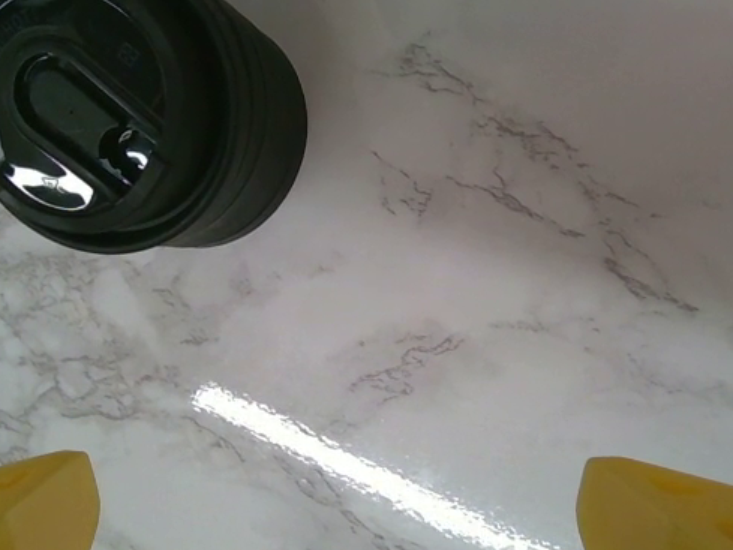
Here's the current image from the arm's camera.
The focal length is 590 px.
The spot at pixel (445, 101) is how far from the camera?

Looks like 20.0 cm.

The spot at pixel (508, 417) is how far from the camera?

Looks like 19.8 cm.

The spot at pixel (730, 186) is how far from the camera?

Looks like 17.9 cm.

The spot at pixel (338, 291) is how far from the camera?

Looks like 21.3 cm.

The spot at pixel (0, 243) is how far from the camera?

Looks like 25.5 cm.

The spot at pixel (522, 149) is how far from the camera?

Looks like 19.4 cm.

